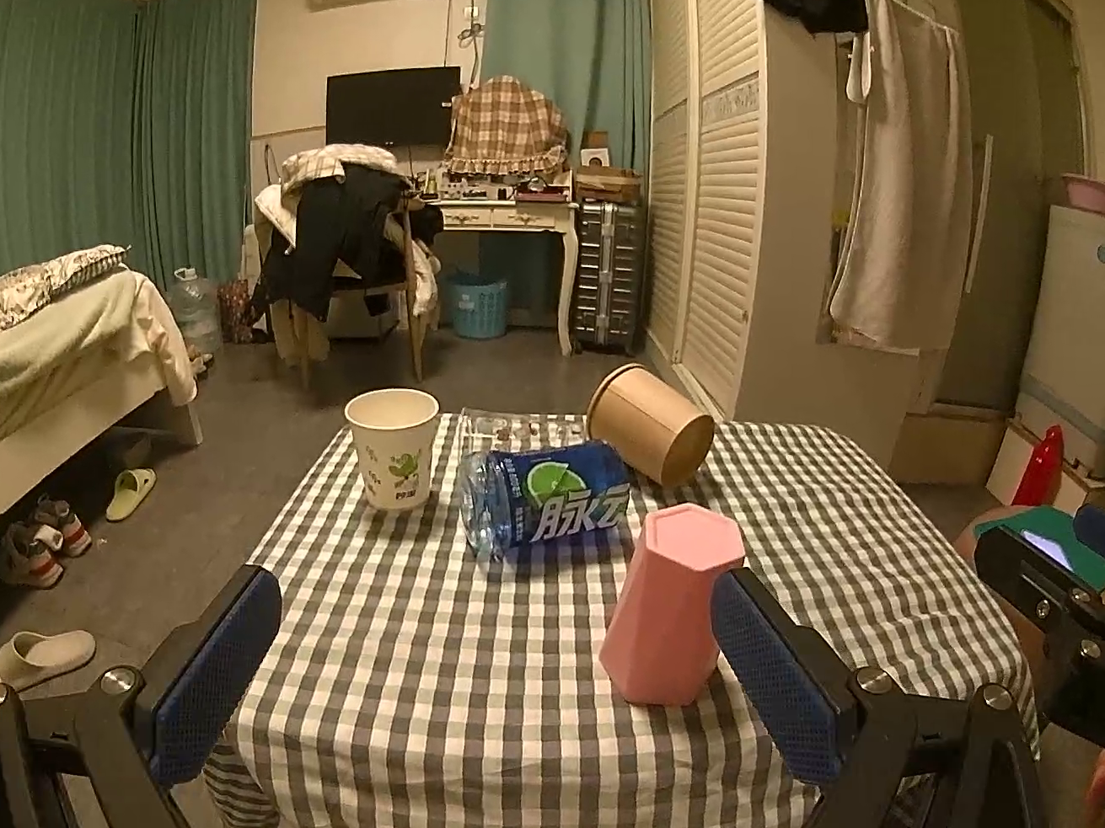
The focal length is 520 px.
> length the white paper cup at (399, 433) please
Use a full sentence.
The longest side of the white paper cup at (399, 433) is approximately 9.7 cm.
> Work out how far the brown paper tub at (643, 418) is from the white paper cup at (399, 433). Use a full sentence.
The distance of the brown paper tub at (643, 418) from the white paper cup at (399, 433) is about 19.3 cm.
> Teleop here, how wide is the white paper cup at (399, 433) so I can set the jaws? Use a full sentence.
The width of the white paper cup at (399, 433) is 5.7 cm.
